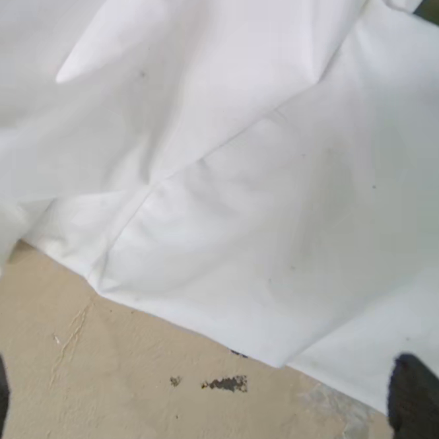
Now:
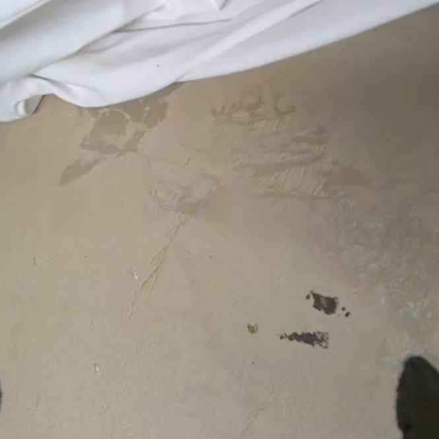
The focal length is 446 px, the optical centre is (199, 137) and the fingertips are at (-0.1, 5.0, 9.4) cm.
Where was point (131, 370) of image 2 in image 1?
out of view
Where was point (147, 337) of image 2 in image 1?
[70, 404]
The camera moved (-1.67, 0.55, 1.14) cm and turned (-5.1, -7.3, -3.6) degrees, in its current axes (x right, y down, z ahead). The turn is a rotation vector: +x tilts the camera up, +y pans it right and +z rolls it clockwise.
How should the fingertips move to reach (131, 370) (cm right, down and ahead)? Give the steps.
Same point in image 1: out of view, so can't triangulate
Depth by eye ~ 25.0 cm
Right of the camera ~ -3.8 cm
Down from the camera ~ 12.2 cm
From the fingertips = (right, down, depth) - fingertips = (-3.8, 12.2, 25.0) - (-0.1, 5.0, 9.4) = (-3.7, 7.2, 15.6) cm
If I closed now, would that point be between the fingertips? no
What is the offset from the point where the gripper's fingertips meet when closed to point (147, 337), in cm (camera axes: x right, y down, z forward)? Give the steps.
Same point in image 1: (70, 404)
Lens distortion: small
Without the rotation = (70, 404) rotated by (5.1, 7.3, 3.6) degrees = (120, 340)
Parallax in x = 120 - 147 = -27 px
Pixels from centre = 120 - 199 = -79 px
Depth = (focal length * move right - pixels from centre * move ahead) / parallax = (446 * (-1.67) - (-79) * 1.14) / (-27) = (-744.82 - (-90.06)) / (-27) = -654.76 / (-27) = 24.3 cm
Right of the camera ~ -2.8 cm
Down from the camera ~ 10.2 cm
From the fingertips = (right, down, depth) - fingertips = (-2.8, 10.2, 24.3) - (-0.1, 5.0, 9.4) = (-2.7, 5.2, 14.9) cm
If I closed now, would that point be between the fingertips? no
